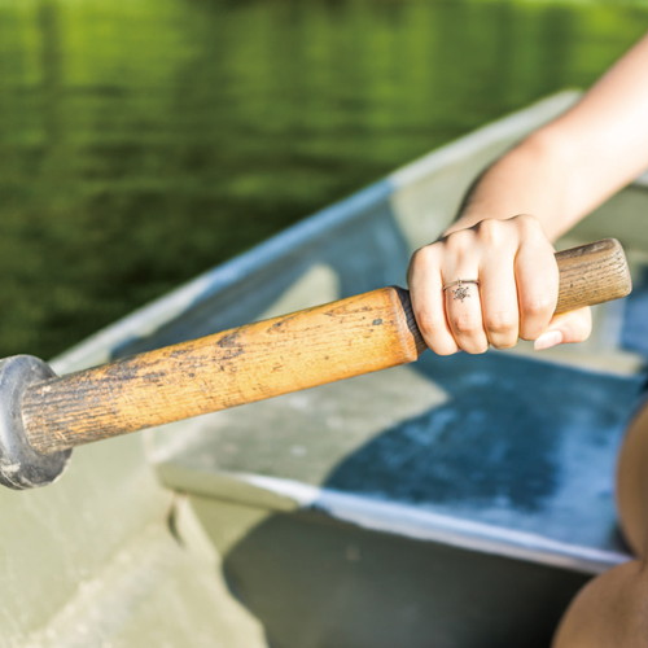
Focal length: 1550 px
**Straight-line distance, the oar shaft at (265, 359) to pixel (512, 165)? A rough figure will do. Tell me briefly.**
Just about 0.22 m.

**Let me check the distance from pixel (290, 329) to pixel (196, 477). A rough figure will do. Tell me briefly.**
Somewhere around 0.34 m.

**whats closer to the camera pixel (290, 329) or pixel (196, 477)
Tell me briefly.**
Pixel (290, 329), I think.

